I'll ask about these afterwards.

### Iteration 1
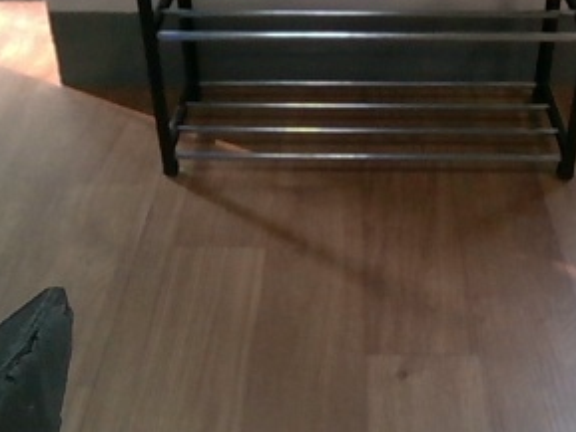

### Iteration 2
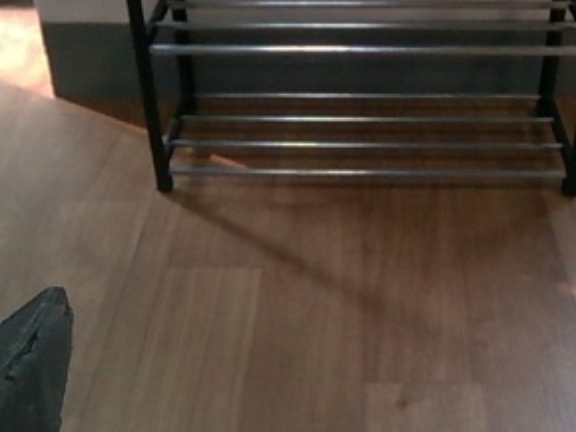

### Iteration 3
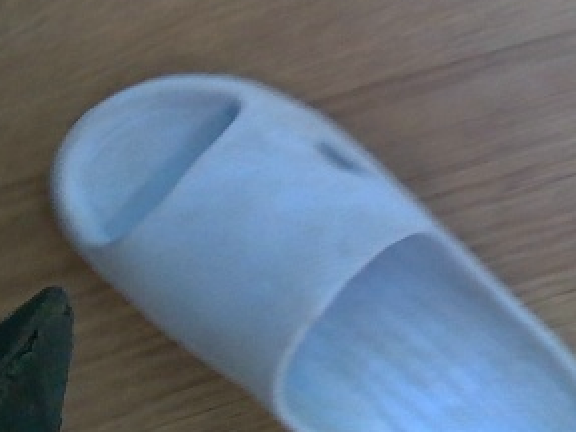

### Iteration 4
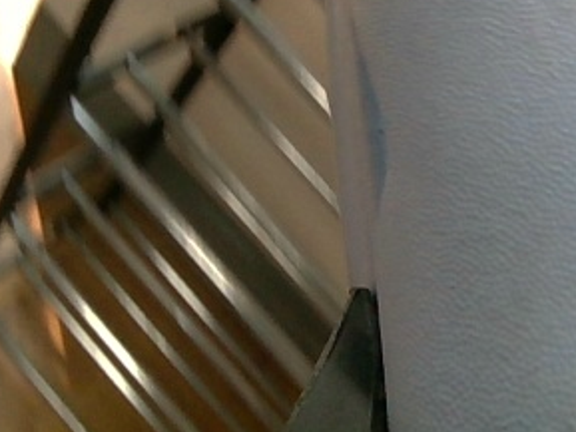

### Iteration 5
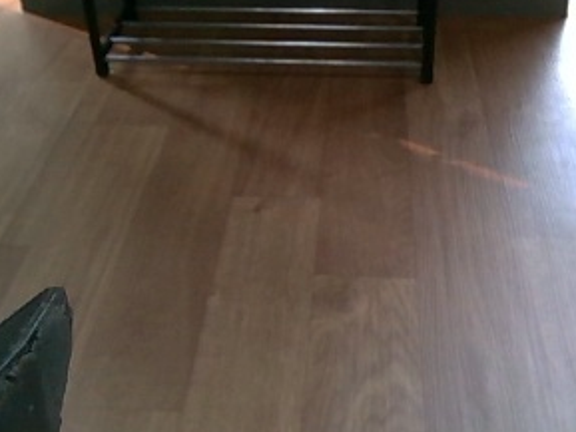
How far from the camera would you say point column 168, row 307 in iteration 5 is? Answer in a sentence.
The depth of point column 168, row 307 in iteration 5 is 83.2 cm.
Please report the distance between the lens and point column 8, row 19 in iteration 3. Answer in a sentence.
Along the camera's viewing axis, point column 8, row 19 in iteration 3 is 36.1 cm out.
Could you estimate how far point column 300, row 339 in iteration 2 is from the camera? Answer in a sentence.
In camera coordinates, point column 300, row 339 in iteration 2 has a depth of 79.3 cm.
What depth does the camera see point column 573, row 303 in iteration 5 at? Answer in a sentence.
Measured from the camera, point column 573, row 303 in iteration 5 is 80.6 cm away.
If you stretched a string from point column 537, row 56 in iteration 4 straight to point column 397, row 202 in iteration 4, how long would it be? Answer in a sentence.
The real-world distance between point column 537, row 56 in iteration 4 and point column 397, row 202 in iteration 4 is approximately 1.9 cm.
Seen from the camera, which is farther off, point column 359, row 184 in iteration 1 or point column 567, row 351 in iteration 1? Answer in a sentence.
Between point column 567, row 351 in iteration 1 and point column 359, row 184 in iteration 1, the one that lies farther from the camera is point column 359, row 184 in iteration 1.
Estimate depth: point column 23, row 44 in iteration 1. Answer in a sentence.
The range from the camera to point column 23, row 44 in iteration 1 is 132.7 cm.
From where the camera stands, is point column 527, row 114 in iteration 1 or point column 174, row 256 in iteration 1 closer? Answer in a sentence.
Between point column 527, row 114 in iteration 1 and point column 174, row 256 in iteration 1, the one more in the foreground is point column 174, row 256 in iteration 1.
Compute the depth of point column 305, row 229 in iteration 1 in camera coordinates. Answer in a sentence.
In camera coordinates, point column 305, row 229 in iteration 1 has a depth of 91.9 cm.
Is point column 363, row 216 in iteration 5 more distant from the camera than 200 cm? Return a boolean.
False
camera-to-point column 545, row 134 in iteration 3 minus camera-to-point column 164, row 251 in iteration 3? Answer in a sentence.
Measured from the camera, point column 545, row 134 in iteration 3 sits behind point column 164, row 251 in iteration 3 by 7.1 cm.
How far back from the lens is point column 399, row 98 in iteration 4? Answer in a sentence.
Judging by eye, point column 399, row 98 in iteration 4 is 7.8 cm from the camera.
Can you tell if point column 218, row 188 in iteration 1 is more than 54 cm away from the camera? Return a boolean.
True
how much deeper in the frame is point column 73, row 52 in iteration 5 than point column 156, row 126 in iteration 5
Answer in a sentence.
With point column 156, row 126 in iteration 5 set to zero depth, point column 73, row 52 in iteration 5 sits at 18.0 cm.
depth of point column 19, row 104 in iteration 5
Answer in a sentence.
The z-distance from the camera to point column 19, row 104 in iteration 5 is 115.8 cm.
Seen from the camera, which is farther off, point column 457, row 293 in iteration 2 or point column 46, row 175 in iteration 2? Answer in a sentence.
For point column 457, row 293 in iteration 2 versus point column 46, row 175 in iteration 2, the deeper object is point column 46, row 175 in iteration 2.
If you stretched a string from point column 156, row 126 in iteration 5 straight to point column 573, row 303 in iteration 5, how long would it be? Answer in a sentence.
The estimated distance from point column 573, row 303 in iteration 5 to point column 156, row 126 in iteration 5 is 59.2 cm.
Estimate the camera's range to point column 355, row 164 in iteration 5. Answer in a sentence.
From the lens, point column 355, row 164 in iteration 5 is about 101.0 cm away.
